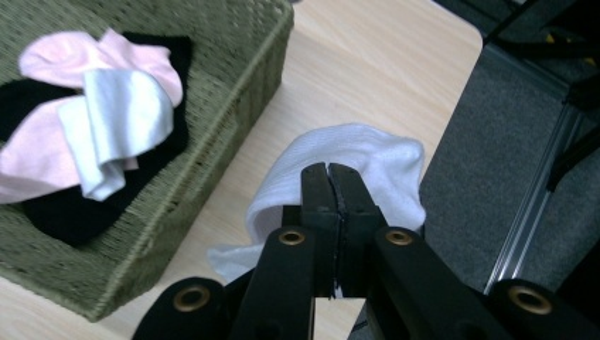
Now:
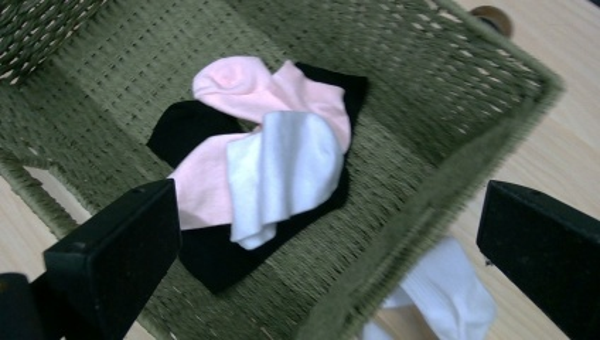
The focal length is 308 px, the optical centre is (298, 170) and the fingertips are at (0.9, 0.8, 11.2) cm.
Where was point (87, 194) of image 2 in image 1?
out of view
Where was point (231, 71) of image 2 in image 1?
[59, 47]
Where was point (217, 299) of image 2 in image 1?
[81, 252]
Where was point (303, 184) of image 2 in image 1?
[135, 130]
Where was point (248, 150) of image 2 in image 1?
[79, 110]
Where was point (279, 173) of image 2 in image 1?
[106, 121]
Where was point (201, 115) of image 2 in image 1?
[34, 91]
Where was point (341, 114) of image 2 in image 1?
[170, 70]
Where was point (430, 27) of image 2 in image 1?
out of view
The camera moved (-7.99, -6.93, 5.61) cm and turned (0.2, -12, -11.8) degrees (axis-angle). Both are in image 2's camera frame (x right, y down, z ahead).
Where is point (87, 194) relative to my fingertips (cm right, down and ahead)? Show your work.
Same point in image 1: out of view, so can't triangulate
Depth by eye ≈ 23.6 cm
Right of the camera ≈ -16.4 cm
Down from the camera ≈ 1.9 cm
Offset = (right, down, depth) − fingertips = (-16.4, 1.9, 23.6) − (0.9, 0.8, 11.2) = (-17.3, 1.1, 12.4) cm
Would closing now pinch that exact spot? no
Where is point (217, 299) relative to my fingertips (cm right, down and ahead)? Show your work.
Same point in image 1: (81, 252)
Lens distortion: small
Corrected for the turn = (81, 252) rotated by (-0.2, 12, 11.8) degrees = (155, 209)
Shift in y = 209 − 299 = -90 px
Pixels from centre = 209 − 170 = 39 px
Depth = (focal length × move down − pixels from centre × move ahead) / shift = (308 × (-6.93) − 39 × 5.61) / (-90) = (-2134.44 − 218.79) / (-90) = -2353.23 / (-90) = 26.1 cm
Right of the camera = (x − centre x) × depth / focal length = (217 − 298) × 26.1 / 308 = -6.9 cm
Down from the camera = (y − centre y) × depth / focal length = (299 − 170) × 26.1 / 308 = 10.9 cm
Offset = (right, down, depth) − fingertips = (-6.9, 10.9, 26.1) − (0.9, 0.8, 11.2) = (-7.8, 10.1, 14.9) cm
Would closing now pinch that exact spot? no
